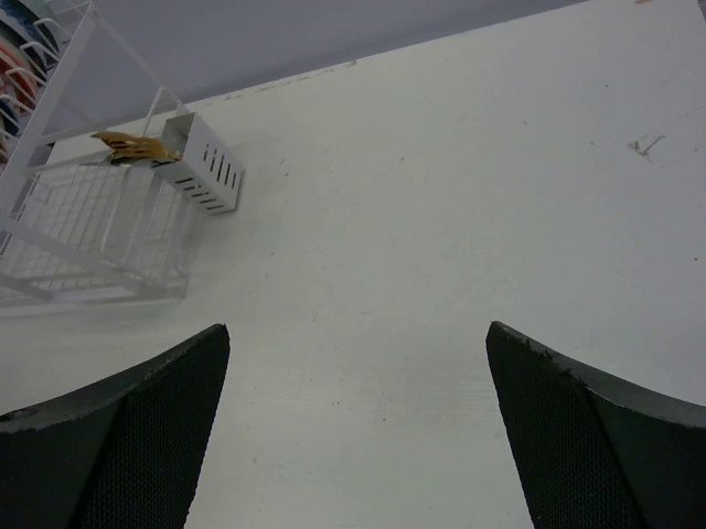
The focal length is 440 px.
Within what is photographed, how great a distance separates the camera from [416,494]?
38.8 centimetres

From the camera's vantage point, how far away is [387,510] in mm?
390

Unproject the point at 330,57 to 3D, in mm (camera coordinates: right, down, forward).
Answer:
(-51, -350, 706)

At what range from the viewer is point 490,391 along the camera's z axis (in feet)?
1.33

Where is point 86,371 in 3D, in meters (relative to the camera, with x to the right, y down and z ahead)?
(-0.375, 0.137, 0.586)

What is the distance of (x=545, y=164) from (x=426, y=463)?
1.129 feet

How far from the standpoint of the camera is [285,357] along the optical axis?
49.4 centimetres

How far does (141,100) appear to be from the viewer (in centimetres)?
81.1

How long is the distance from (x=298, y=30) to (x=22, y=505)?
28.72 inches

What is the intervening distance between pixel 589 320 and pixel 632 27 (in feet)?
1.28

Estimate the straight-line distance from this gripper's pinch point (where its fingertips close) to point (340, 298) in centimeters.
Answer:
35.4

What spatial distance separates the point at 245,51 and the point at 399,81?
27.2cm

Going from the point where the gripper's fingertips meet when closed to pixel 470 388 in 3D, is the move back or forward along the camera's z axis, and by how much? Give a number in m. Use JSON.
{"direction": "forward", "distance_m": 0.262}

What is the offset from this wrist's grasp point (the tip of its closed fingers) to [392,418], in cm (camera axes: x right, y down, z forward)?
(3.1, 12.6, 27.5)

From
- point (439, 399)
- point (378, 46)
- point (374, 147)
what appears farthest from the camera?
point (378, 46)

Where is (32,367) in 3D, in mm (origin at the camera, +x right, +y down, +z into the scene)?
(-480, 140, 625)

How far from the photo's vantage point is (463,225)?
0.49 meters

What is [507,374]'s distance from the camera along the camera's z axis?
0.428ft

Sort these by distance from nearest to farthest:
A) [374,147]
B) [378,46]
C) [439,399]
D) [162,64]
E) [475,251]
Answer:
[439,399], [475,251], [374,147], [378,46], [162,64]

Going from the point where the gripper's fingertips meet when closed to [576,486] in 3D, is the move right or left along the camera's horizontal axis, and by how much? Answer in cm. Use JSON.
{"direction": "right", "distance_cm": 4.6}

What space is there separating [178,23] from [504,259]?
61.2cm

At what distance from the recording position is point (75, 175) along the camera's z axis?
80.5 cm

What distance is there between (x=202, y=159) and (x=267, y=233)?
123 millimetres

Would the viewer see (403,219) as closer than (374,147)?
Yes

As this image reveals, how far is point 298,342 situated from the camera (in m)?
0.50

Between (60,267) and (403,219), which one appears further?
(60,267)

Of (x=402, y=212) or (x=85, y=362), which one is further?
(x=85, y=362)
